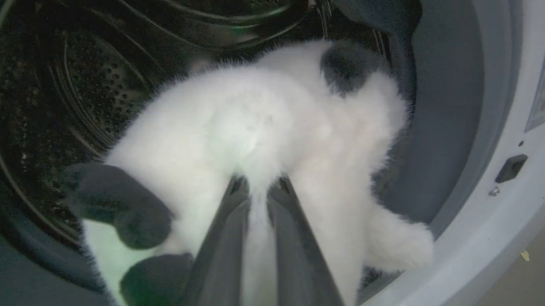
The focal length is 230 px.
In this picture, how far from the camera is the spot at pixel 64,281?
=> About 16.9 centimeters from the camera.
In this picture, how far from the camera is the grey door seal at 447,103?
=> About 14.1 centimeters from the camera.
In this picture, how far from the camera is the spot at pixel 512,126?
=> About 16.9 centimeters from the camera.
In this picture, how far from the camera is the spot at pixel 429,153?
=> About 16.5 centimeters from the camera.
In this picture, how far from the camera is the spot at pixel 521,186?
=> About 19.4 centimeters from the camera.
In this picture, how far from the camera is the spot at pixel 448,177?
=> About 16.8 centimeters from the camera.
